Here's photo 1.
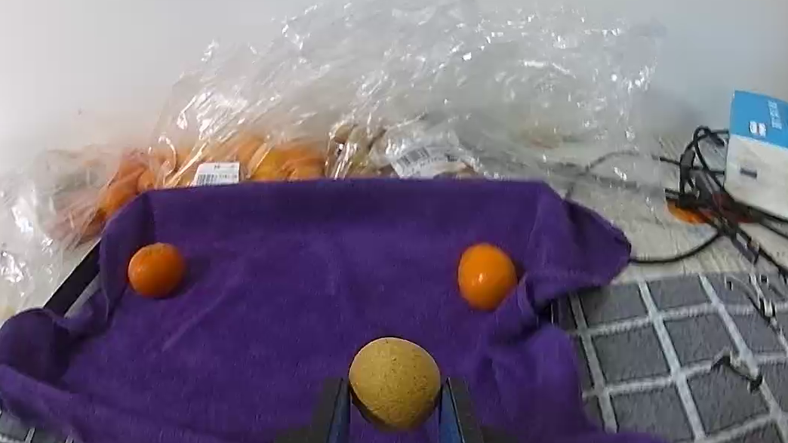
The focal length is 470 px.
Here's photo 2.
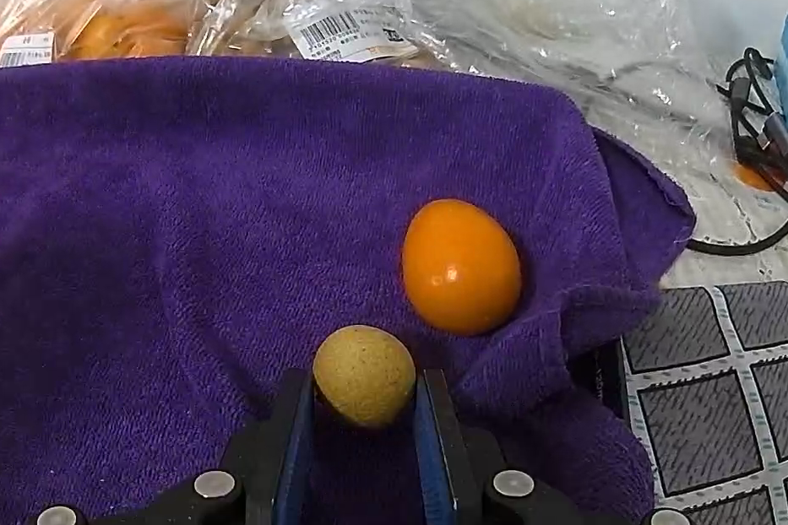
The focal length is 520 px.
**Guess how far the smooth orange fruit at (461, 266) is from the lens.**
5.1 inches

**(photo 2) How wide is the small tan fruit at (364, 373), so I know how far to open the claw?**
0.9 inches

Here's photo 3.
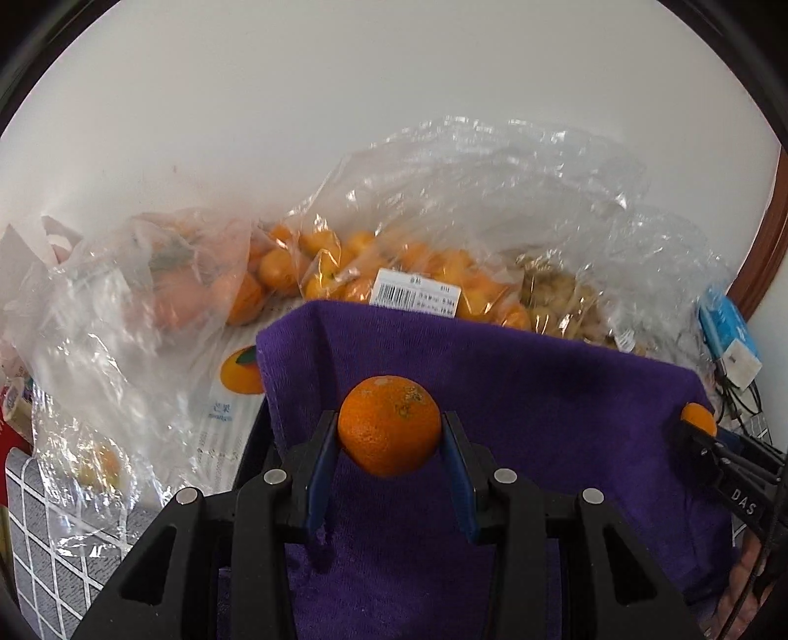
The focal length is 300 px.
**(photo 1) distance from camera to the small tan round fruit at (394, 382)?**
4.4 inches

